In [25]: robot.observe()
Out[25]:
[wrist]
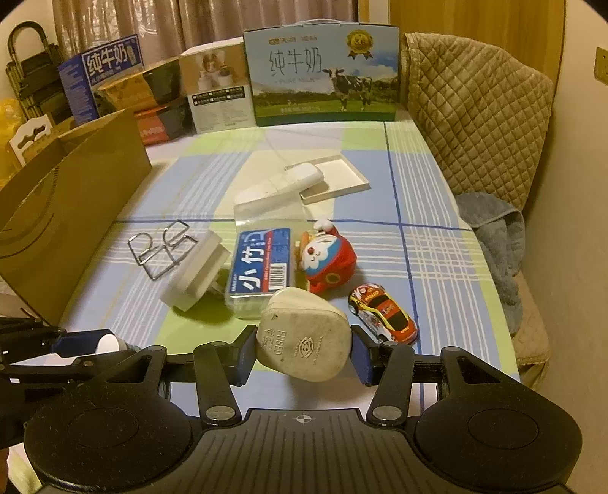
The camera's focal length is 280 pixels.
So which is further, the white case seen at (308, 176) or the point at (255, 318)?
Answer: The white case seen at (308, 176)
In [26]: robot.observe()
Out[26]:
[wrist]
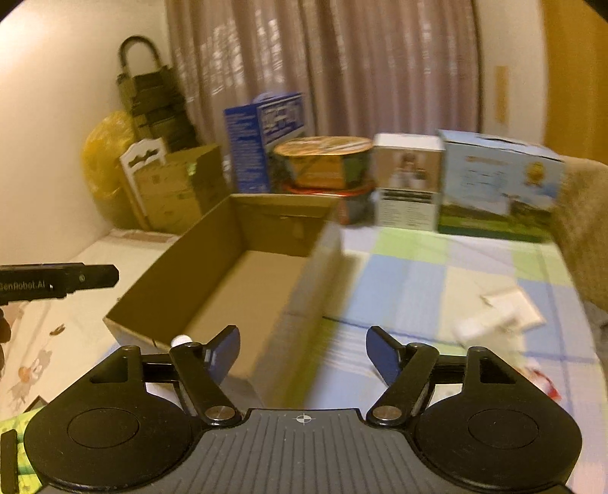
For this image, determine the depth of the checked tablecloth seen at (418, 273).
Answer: 47.1 centimeters
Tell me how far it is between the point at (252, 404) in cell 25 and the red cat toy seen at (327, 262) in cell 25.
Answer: 12.2 centimeters
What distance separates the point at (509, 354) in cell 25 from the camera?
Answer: 18.5 centimeters
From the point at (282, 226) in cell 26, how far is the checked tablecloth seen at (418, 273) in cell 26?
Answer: 26.0 centimeters
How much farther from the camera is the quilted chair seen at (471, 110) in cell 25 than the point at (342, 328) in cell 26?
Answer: 9.9 centimeters
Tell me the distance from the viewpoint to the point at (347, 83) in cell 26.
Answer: 123.9 centimeters
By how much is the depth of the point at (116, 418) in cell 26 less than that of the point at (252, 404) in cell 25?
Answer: 13.8 centimeters
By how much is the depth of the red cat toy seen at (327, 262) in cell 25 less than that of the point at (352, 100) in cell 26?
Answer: 108.0 centimeters
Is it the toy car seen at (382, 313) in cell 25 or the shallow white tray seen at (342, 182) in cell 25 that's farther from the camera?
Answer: The shallow white tray
